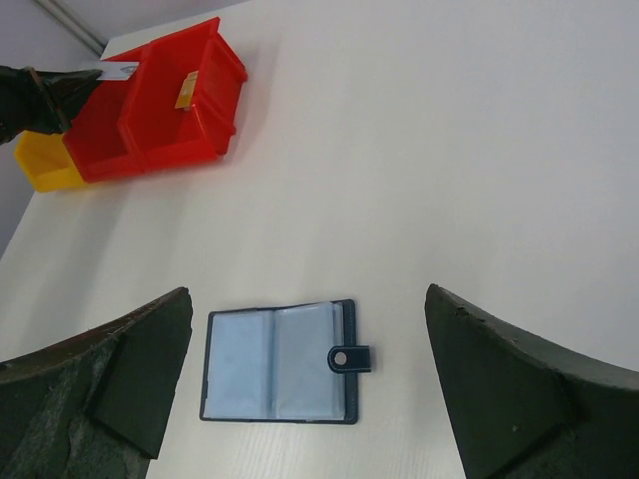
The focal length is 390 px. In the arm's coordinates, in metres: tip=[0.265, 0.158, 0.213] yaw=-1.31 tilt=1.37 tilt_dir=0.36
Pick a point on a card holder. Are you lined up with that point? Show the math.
Card holder: pixel (270, 371)
Where the gripper would land if it went straight down: (418, 371)
Offset right in the image ≈ -0.132 m
Offset up in the image ≈ 0.006 m
Image right, in the arm's axes = (cos(yaw), sin(yaw)) = (cos(-1.31), sin(-1.31)) = (0.258, -0.966)
Image up, in the arm's axes = (-sin(yaw), cos(yaw)) = (0.966, 0.258)
Move = offset right · image right + offset up · image up = -0.132 · (0.258, -0.966) + 0.006 · (0.966, 0.258) = (-0.028, 0.129) m
Goal = tip + move = (0.265, 0.158) + (-0.028, 0.129) = (0.237, 0.287) m
Length of the move = √((-0.028)² + 0.129²) = 0.132 m
Lined up (within 0.02 m)? 0.132 ≥ 0.02, so no
